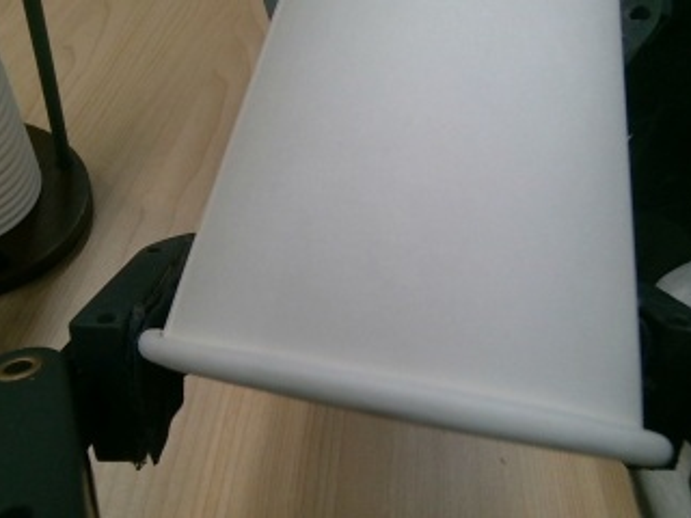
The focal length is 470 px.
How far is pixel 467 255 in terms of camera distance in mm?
67

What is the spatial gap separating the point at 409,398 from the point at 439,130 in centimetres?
4.0

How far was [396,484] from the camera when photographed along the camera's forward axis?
0.194 m

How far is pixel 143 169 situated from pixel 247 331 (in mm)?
221

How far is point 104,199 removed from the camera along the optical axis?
0.778 feet

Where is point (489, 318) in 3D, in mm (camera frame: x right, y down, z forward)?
(19, 8, 65)

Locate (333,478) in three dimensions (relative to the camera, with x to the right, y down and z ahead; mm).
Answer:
(-5, 88, 188)

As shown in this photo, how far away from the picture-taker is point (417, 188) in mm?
70

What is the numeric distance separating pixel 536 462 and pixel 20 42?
38.8 centimetres

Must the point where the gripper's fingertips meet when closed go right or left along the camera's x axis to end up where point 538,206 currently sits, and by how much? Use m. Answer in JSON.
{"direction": "right", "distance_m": 0.025}

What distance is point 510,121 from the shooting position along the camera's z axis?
0.238 ft

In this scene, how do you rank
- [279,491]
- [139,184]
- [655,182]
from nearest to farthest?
[279,491] → [139,184] → [655,182]

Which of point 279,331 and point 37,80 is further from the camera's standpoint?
point 37,80

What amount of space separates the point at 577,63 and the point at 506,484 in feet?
0.611

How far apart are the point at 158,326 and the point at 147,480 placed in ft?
0.415

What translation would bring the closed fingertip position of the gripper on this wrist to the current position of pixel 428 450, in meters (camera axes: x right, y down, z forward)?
(0.033, 0.081, 0.094)

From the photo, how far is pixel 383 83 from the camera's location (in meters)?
0.075

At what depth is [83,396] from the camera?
0.069 m

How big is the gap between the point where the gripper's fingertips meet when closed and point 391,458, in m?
0.121

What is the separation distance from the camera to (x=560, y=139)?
0.072 m

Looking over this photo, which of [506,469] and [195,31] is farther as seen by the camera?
[195,31]

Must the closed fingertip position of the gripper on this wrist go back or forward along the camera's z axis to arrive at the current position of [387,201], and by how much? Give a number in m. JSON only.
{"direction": "back", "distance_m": 0.042}

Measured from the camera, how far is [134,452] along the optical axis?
75 mm

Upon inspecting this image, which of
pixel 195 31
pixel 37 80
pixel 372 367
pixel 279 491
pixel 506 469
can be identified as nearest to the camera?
pixel 372 367

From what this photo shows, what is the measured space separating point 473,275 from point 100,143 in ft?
0.846

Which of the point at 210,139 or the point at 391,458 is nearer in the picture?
the point at 391,458

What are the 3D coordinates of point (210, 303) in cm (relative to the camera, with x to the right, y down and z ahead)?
(-2.0, 0.7, 7.0)
